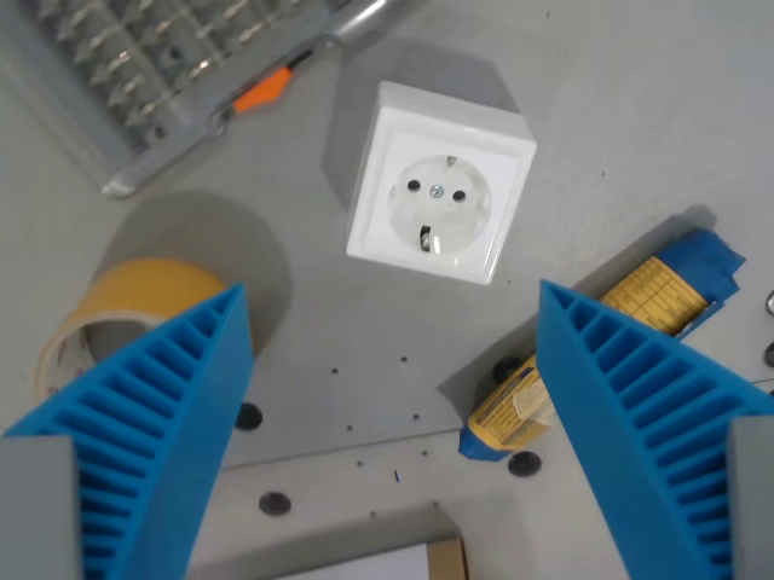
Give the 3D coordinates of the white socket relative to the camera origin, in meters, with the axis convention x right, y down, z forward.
[0.021, -0.052, 0.288]
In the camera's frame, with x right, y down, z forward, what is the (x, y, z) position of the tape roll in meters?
[-0.104, -0.003, 0.314]
